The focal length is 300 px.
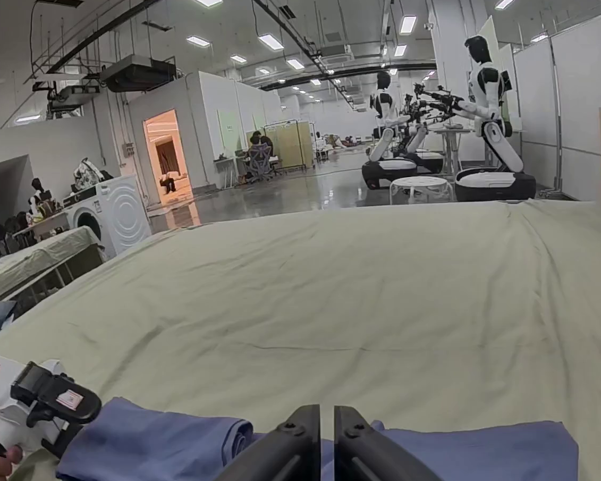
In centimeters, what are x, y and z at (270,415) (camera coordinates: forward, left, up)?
(26.8, 3.3, -17.3)

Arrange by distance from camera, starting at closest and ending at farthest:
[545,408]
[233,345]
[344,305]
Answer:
[545,408]
[233,345]
[344,305]

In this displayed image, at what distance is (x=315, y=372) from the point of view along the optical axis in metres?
0.319

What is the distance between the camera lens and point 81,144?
614.7cm

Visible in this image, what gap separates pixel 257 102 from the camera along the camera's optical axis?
26.803 ft

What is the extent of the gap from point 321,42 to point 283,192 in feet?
18.037

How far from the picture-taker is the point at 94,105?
6.280m

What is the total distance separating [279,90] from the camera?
7.818m

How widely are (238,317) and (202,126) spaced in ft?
24.624

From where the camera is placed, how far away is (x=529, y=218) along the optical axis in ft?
2.321

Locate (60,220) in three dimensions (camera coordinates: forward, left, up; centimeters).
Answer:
(244.2, 240.5, 29.0)

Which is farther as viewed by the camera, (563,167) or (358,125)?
(358,125)

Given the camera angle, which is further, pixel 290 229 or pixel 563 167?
pixel 563 167

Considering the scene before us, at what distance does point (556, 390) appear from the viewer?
0.204 metres

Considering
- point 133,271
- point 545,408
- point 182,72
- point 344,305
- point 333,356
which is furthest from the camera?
point 182,72

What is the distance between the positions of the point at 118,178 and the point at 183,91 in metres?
5.409

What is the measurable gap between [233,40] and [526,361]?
9612 mm

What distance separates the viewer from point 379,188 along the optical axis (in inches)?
153.47

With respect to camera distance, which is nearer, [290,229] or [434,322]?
[434,322]

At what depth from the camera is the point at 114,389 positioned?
0.331 m

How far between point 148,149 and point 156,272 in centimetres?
795.9

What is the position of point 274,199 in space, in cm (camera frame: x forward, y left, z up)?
(481.5, 40.8, 66.5)

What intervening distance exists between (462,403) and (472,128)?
389.7 cm
